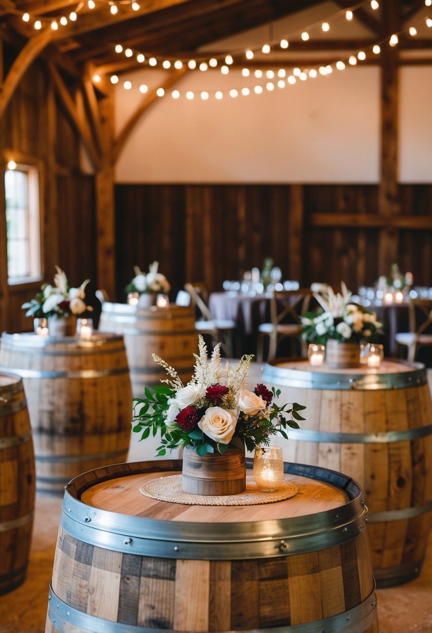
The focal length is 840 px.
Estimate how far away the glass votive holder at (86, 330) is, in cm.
527.7
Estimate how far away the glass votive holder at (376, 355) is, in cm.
404.3
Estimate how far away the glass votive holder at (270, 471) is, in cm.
229.5
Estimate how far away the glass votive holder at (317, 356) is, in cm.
409.4
